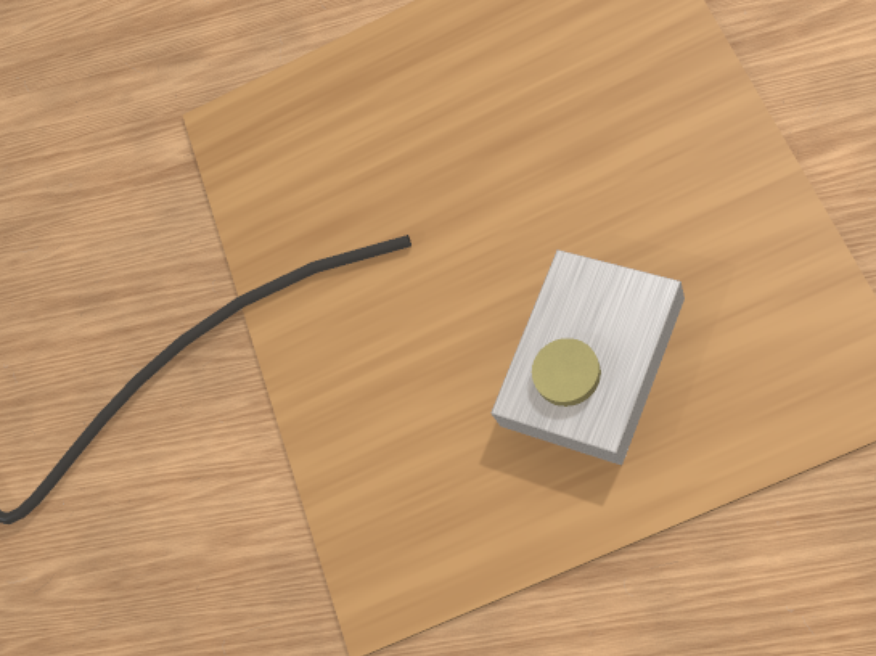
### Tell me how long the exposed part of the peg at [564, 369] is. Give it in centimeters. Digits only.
0.6

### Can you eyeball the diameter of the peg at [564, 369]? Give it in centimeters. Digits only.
2.9

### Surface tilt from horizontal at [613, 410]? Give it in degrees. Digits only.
0

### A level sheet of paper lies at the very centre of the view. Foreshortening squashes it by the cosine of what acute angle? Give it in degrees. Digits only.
28

